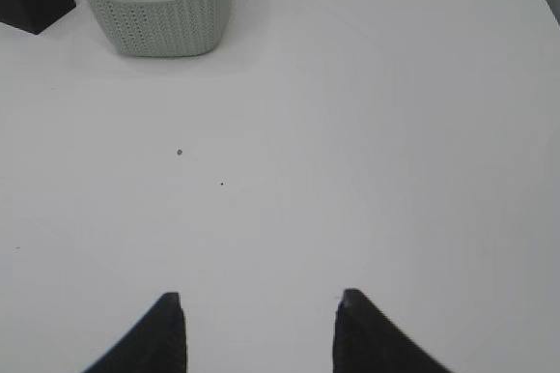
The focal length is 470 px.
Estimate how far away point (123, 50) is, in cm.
52.5
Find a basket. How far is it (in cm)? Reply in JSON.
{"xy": [175, 24], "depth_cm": 48.9}
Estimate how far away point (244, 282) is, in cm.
36.1
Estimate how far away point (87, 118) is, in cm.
48.0
